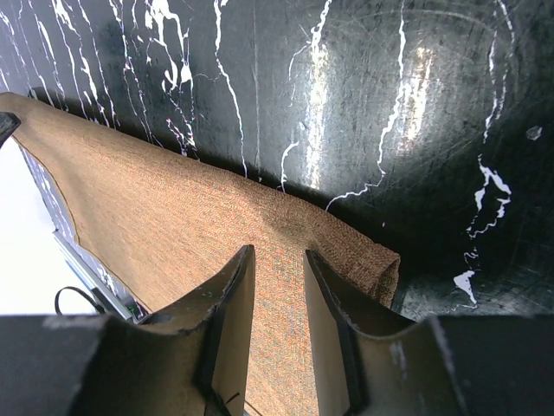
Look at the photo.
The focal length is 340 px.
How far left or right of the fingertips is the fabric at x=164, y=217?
7.9 centimeters to the left.

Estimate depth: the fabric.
Approximately 23.9 centimeters.

